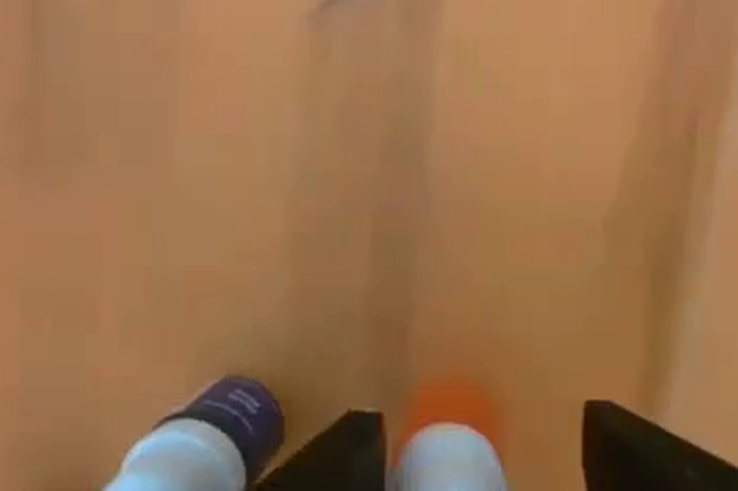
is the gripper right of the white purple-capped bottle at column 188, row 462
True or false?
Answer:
True
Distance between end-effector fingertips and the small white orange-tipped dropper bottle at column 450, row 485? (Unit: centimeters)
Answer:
1.8 cm
